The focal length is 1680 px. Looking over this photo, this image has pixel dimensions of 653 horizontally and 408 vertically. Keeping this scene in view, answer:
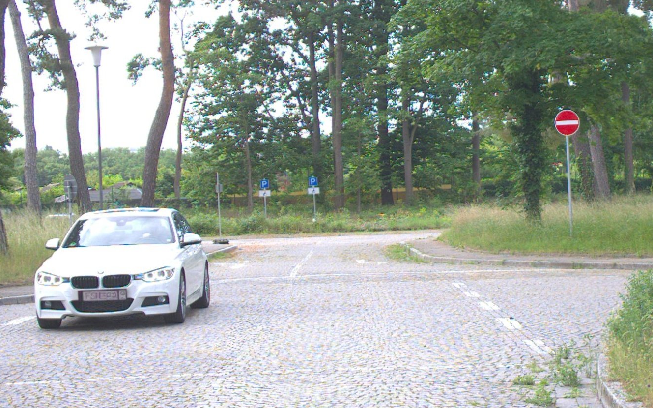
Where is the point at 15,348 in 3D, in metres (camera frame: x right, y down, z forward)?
(-3.41, 1.58, 18.62)

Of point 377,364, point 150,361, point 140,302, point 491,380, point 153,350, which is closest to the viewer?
point 491,380

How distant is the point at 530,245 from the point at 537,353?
2538cm

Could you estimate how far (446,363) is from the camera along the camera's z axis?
15269 mm

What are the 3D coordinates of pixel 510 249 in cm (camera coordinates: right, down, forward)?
(462, 115, 4207)

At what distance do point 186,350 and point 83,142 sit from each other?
49.7m

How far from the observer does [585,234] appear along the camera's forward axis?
38.9 meters

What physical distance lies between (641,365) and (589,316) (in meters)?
8.25

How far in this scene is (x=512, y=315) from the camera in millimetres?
20717

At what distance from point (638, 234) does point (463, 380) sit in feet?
78.4

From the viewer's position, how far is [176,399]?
1301 centimetres

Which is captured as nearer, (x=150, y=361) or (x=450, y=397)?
(x=450, y=397)

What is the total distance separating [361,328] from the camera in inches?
770

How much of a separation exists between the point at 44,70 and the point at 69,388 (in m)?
37.0

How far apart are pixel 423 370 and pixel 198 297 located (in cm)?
694

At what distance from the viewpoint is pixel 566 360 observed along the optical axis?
1525 cm

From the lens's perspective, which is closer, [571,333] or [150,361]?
[150,361]

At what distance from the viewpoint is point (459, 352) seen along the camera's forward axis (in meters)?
16.3

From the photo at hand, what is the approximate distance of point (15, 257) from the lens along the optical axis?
3578cm

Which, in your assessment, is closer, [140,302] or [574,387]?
[574,387]

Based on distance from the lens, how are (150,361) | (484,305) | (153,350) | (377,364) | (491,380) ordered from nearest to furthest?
(491,380)
(377,364)
(150,361)
(153,350)
(484,305)

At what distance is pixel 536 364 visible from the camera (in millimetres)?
15073

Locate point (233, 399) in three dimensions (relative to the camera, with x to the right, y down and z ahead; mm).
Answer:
(-717, 1494, 12962)
